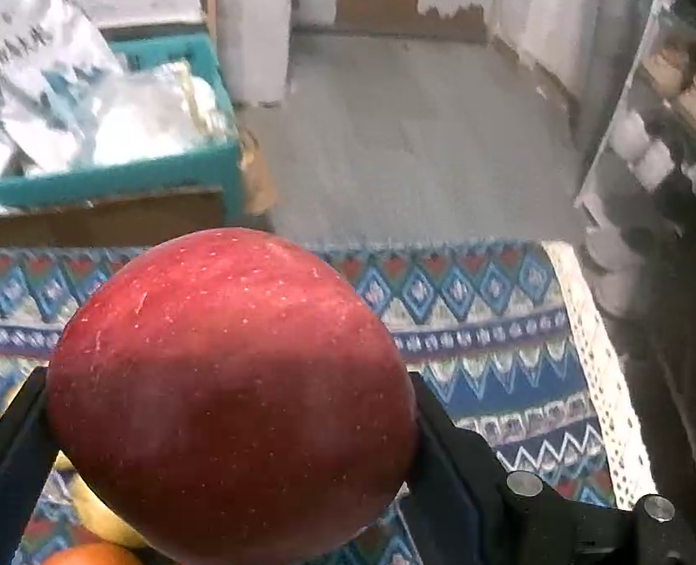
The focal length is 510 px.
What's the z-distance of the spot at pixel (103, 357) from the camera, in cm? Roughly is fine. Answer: About 8 cm from the camera.
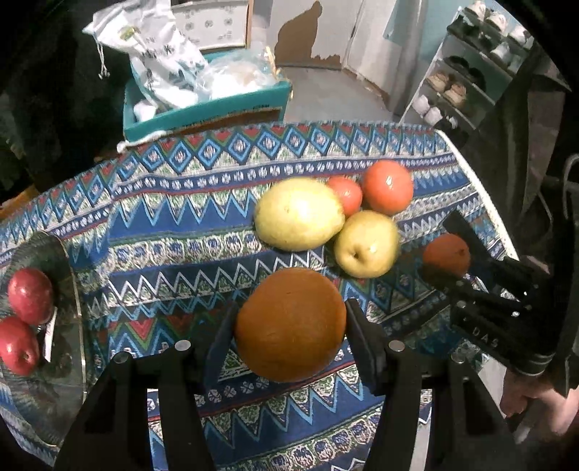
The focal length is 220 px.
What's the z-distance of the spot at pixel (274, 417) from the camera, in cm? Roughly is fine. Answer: About 14 cm from the camera.
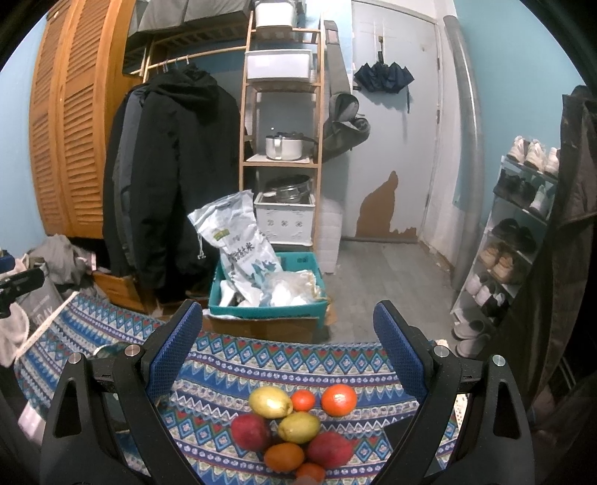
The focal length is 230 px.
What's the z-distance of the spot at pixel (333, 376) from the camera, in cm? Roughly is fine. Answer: About 41 cm from the camera.
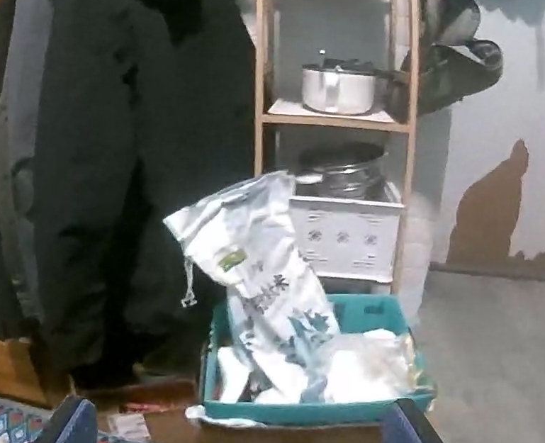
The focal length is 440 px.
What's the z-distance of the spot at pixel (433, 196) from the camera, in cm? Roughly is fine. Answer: About 113 cm from the camera.
